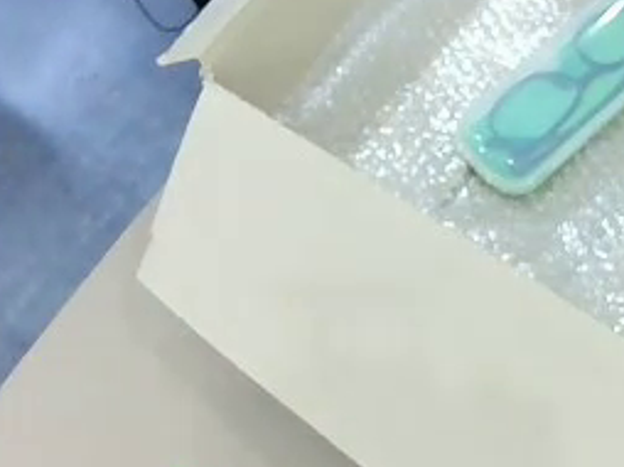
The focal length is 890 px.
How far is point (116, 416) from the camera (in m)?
0.524
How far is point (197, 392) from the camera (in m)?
0.519
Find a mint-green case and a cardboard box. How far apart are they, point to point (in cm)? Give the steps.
Mint-green case: pixel (622, 43), depth ≈ 52.1 cm
Cardboard box: pixel (558, 448), depth ≈ 39.4 cm
Difference across the image ≈ 22.3 cm
Depth difference = 52.1 − 39.4 = 12.7 cm
Total distance = √(difference across the image² + depth difference²) = √(22.3² + 12.7²) = 25.7 cm
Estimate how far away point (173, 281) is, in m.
0.496
